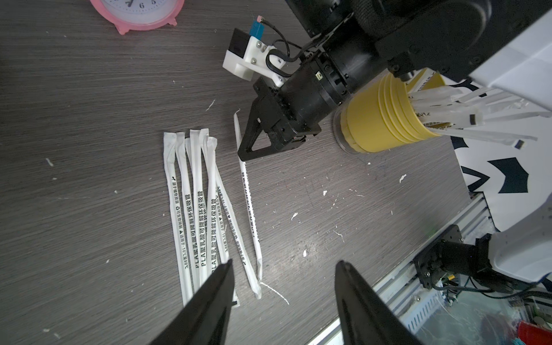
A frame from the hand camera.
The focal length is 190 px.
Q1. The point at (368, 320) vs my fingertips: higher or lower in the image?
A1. In the image, the point at (368, 320) appears lower than the fingertips.

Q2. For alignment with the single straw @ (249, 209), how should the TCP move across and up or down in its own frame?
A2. Move the gripper 5 cm to the left and 10 cm down.

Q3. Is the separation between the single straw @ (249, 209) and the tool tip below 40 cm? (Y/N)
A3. Y

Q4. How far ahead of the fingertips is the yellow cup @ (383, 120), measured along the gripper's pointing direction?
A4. It's 23 cm.

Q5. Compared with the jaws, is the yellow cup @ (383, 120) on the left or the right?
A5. Right!

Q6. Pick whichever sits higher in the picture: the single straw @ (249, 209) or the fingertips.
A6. The single straw @ (249, 209) is higher in the picture.

